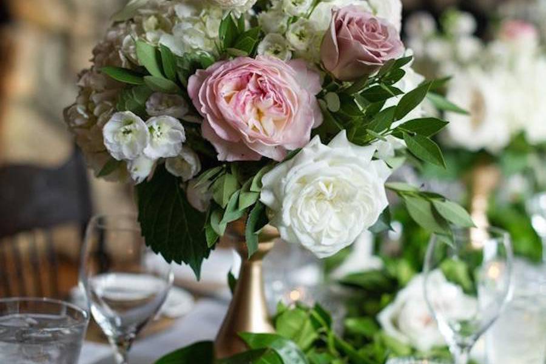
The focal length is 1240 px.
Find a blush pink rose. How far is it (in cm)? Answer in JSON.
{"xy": [256, 107], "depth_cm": 89.7}
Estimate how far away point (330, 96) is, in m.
0.928
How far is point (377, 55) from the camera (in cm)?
91.7
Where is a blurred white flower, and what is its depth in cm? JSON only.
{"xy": [418, 315], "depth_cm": 118.8}
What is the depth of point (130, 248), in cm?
112.6
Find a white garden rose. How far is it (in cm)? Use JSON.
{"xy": [326, 195], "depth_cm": 89.3}
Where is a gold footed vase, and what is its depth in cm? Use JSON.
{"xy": [246, 293], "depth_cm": 105.8}
